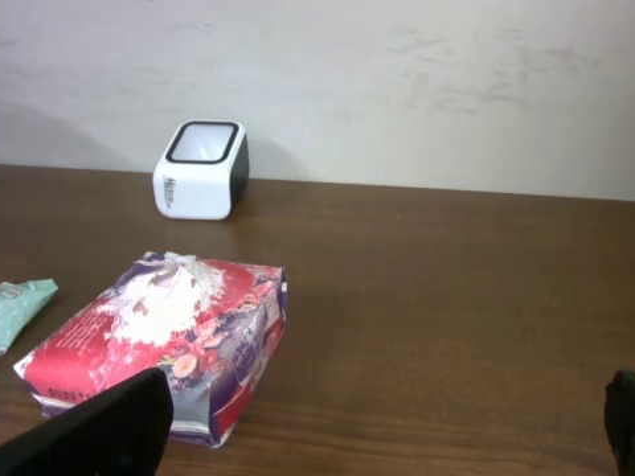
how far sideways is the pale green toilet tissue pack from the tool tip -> 29.4 centimeters left
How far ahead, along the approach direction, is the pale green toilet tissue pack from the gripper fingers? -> 20.2 centimeters
